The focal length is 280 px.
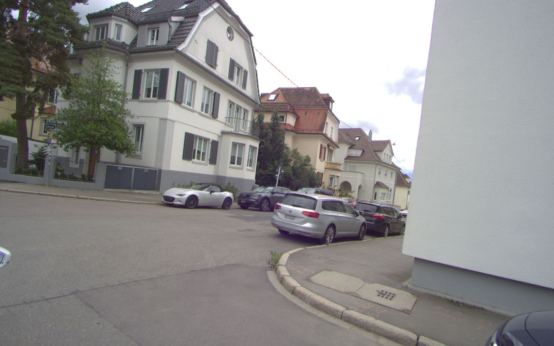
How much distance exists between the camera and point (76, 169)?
719 inches

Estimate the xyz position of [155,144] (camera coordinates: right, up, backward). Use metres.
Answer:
(-7.35, 2.08, -17.11)

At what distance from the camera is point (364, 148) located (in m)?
54.4

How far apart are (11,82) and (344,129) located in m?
55.7

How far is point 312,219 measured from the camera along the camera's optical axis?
26.4 ft

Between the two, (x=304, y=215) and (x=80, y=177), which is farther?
(x=80, y=177)

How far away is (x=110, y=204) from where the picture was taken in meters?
11.5

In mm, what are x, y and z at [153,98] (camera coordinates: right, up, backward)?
(-8822, 5592, -20170)

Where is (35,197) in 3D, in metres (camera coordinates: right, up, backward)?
(-9.03, -0.58, -10.57)

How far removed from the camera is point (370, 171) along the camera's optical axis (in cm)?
5122

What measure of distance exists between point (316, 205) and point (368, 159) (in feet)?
150

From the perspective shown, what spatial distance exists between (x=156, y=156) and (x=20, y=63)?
7253 mm

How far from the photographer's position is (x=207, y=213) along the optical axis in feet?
39.3

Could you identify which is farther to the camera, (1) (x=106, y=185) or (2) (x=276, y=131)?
(2) (x=276, y=131)

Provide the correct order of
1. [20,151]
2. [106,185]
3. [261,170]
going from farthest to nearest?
[261,170] → [20,151] → [106,185]

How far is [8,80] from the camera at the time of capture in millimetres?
12919

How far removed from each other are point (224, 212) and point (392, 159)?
51877 millimetres

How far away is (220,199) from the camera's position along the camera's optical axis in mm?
14410

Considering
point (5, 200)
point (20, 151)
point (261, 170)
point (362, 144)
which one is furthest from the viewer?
point (362, 144)

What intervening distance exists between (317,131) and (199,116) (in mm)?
17462

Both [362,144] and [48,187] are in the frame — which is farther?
[362,144]

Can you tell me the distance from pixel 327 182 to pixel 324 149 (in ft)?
14.1

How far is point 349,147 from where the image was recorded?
2155 inches
